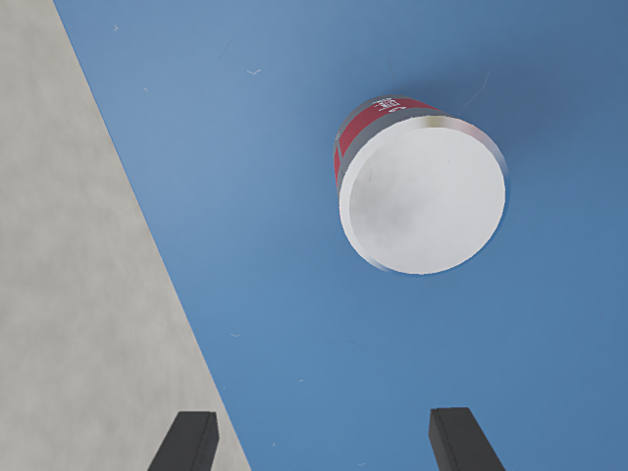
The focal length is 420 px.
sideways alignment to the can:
right by 4.0cm
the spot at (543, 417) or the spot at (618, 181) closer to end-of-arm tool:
the spot at (618, 181)
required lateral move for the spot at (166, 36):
left
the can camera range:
17.5cm
